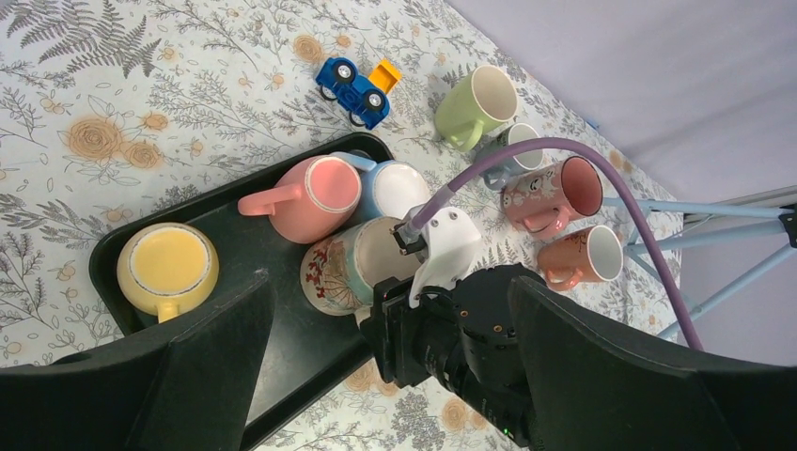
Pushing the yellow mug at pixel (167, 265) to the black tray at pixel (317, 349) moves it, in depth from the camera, farther
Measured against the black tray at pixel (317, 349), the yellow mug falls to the left in the image.
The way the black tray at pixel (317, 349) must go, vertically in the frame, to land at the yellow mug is up.
